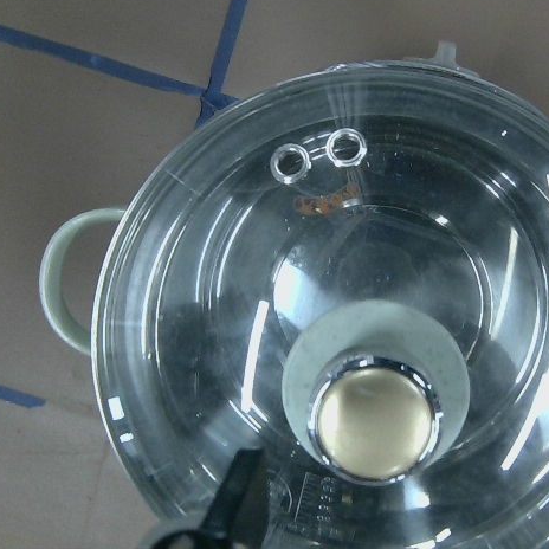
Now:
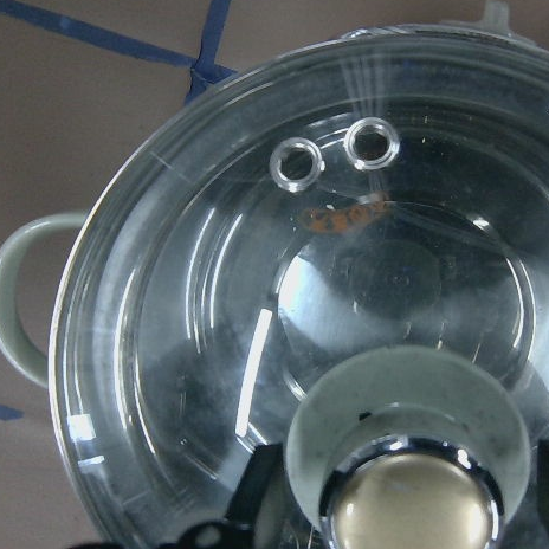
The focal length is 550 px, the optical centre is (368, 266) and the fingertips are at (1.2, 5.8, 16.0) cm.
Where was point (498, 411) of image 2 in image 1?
[443, 348]
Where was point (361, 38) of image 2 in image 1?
[340, 70]
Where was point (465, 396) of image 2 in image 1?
[418, 337]
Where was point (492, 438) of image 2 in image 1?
[440, 370]
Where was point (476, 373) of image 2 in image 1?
[427, 319]
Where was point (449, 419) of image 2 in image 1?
[405, 351]
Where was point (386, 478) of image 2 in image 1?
[355, 386]
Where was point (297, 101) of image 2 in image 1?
[291, 118]
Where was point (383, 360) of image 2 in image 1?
[356, 309]
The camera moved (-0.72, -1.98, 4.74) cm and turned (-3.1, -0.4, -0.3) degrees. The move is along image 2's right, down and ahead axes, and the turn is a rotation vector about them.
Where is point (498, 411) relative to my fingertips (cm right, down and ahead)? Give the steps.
In image 1: (443, 348)
Lens distortion: small
With the camera's turn undone = (443, 348) rotated by (3.1, 0.4, 0.3) degrees = (446, 318)
Disparity in y = 318 - 411 = -93 px
Pixels from centre = 318 - 266 = 52 px
Depth = (focal length * move down - pixels from centre * move ahead) / disparity = (550 * (-1.98) - 52 * 4.74) / (-93) = (-1089 - 246.48) / (-93) = -1335.48 / (-93) = 14.4 cm
Right of the camera = (x - centre x) * depth / focal length = (498 - 368) * 14.4 / 550 = 3.4 cm
Down from the camera = (y - centre y) * depth / focal length = (411 - 266) * 14.4 / 550 = 3.8 cm
Offset = (right, down, depth) - fingertips = (3.4, 3.8, 14.4) - (1.2, 5.8, 16.0) = (2.2, -2.0, -1.6) cm
Is that point where the fingertips would close? no
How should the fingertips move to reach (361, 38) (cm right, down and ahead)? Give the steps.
In image 1: (340, 70)
Lens distortion: small
With the camera's turn undone = (340, 70) rotated by (3.1, 0.4, 0.3) degrees = (344, 36)
Disparity in x = 344 - 361 = -17 px
Pixels from centre = 344 - 368 = -24 px
Depth = (focal length * move right - pixels from centre * move ahead) / disparity = (550 * (-0.72) - (-24) * 4.74) / (-17) = (-396 - (-113.76)) / (-17) = -282.24 / (-17) = 16.6 cm
Right of the camera = (x - centre x) * depth / focal length = (361 - 368) * 16.6 / 550 = -0.2 cm
Down from the camera = (y - centre y) * depth / focal length = (38 - 266) * 16.6 / 550 = -6.9 cm
Offset = (right, down, depth) - fingertips = (-0.2, -6.9, 16.6) - (1.2, 5.8, 16.0) = (-1.4, -12.7, 0.6) cm
Is that point where the fingertips would close? no
